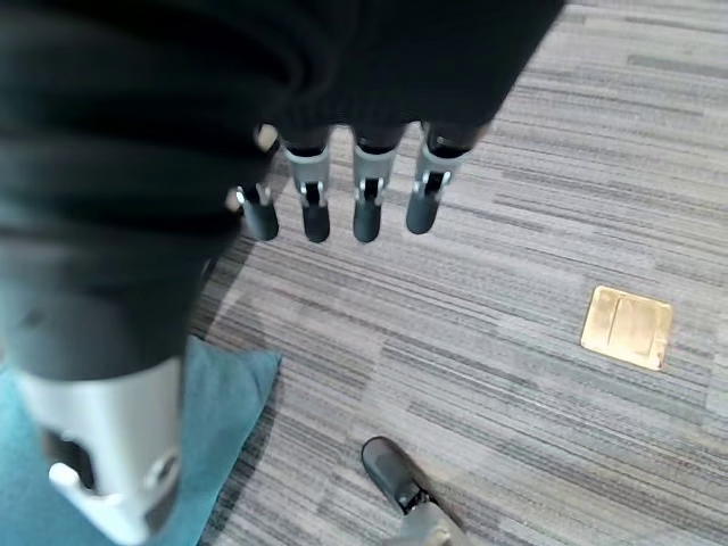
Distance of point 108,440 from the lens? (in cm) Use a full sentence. Relative to the camera, point 108,440 sits at a depth of 6.9 centimeters.
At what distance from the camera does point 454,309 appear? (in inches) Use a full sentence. In this image, the depth of point 454,309 is roughly 24.2 inches.
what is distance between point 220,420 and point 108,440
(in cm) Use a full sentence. The 3D distance between point 220,420 and point 108,440 comes to 48.2 centimeters.
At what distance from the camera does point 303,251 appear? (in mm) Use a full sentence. The camera is separated from point 303,251 by 718 millimeters.
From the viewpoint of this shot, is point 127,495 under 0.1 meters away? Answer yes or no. Yes
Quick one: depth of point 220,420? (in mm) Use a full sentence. From the viewpoint of this photo, point 220,420 is 506 millimeters away.
